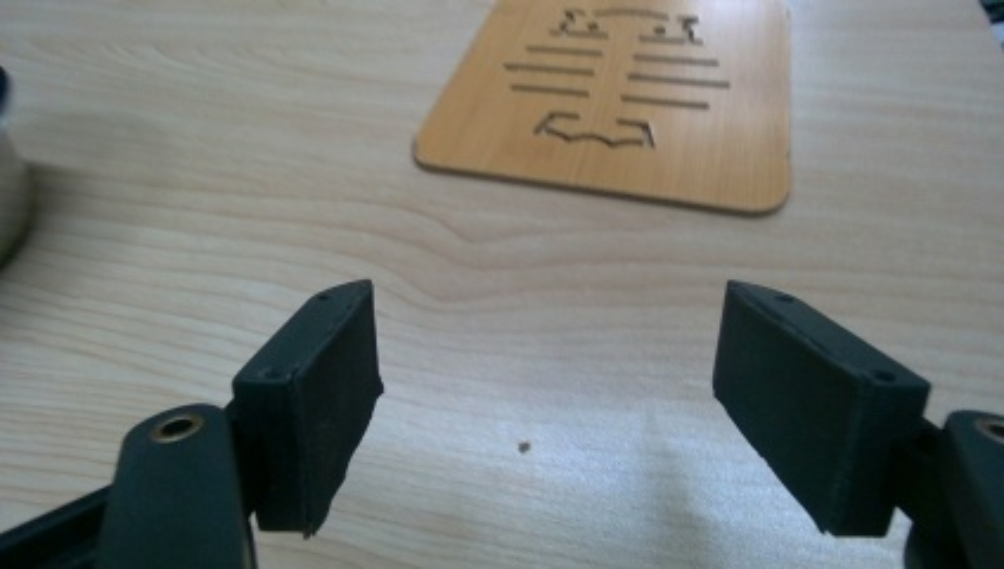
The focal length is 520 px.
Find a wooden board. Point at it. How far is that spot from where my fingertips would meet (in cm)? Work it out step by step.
Where the fingertips would meet: pixel (541, 314), depth ≈ 11.2 cm
Wooden board: pixel (607, 98), depth ≈ 21.2 cm
Forward = object depth - fingertip depth = 21.2 - 11.2 = 10.0 cm
Right of the fingertips ≈ 3.5 cm
Down from the fingertips ≈ -8.3 cm
Distance = √(forward² + right² + down²) = √(10.0² + 3.5² + (-8.3)²) = 13.5 cm
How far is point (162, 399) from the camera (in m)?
0.16
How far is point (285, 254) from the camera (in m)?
0.19
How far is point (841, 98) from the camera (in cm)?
20.1
